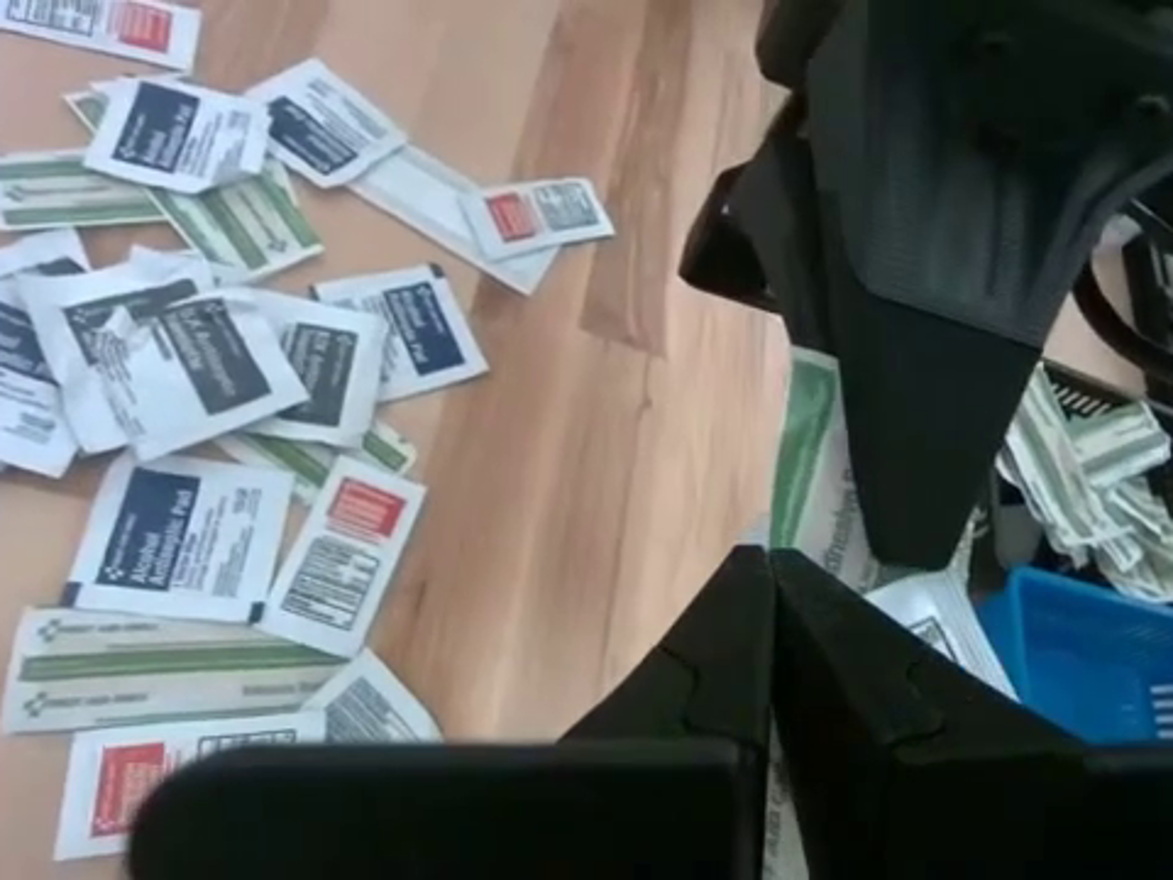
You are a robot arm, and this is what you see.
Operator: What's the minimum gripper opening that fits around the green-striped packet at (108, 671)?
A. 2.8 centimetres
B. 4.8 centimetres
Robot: A.
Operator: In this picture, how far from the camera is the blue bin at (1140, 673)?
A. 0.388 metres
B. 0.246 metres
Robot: A.
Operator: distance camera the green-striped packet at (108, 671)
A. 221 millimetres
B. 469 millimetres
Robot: A.
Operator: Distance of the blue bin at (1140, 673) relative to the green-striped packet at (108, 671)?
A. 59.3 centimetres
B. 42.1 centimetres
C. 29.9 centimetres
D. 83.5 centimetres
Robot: B.
